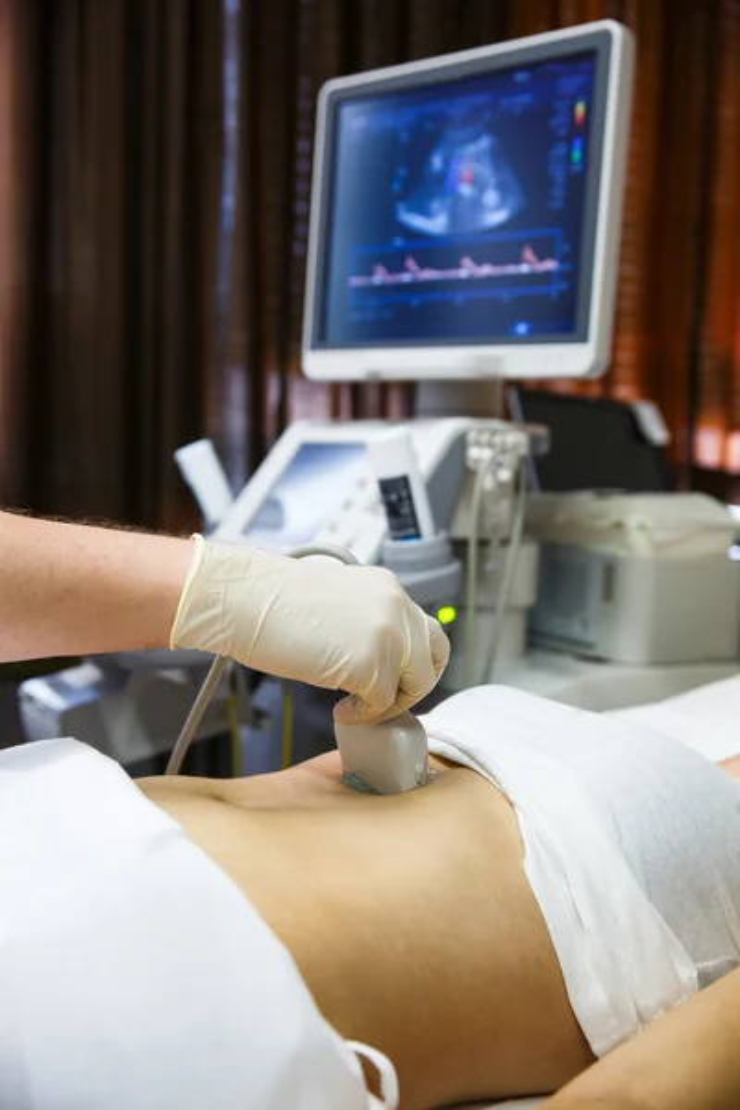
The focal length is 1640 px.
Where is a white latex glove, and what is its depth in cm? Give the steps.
Pixel: (315, 626)
Opposite edges: (185, 585), (441, 670)
Apparent size = √((441 − 185)² + (670 − 585)²) = 270 px
True size ≈ 18.7 cm
Depth = focal length × true size / apparent size = 1640 × 18.7 / 270 = 113.6 cm
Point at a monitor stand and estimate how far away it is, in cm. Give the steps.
Pixel: (461, 398)
Opposite edges: (415, 402), (504, 398)
Apparent size = √((504 − 415)² + (402 − 398)²) = 89 px
True size ≈ 9.4 cm
Depth = focal length × true size / apparent size = 1640 × 9.4 / 89 = 173.2 cm
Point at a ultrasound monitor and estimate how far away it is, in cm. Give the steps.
Pixel: (470, 213)
Opposite edges: (345, 380), (607, 21)
Apparent size = √((607 − 345)² + (380 − 21)²) = 444 px
True size ≈ 45.2 cm
Depth = focal length × true size / apparent size = 1640 × 45.2 / 444 = 167.0 cm
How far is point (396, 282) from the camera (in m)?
1.736
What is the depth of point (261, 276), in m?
2.127
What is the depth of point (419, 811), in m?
1.101
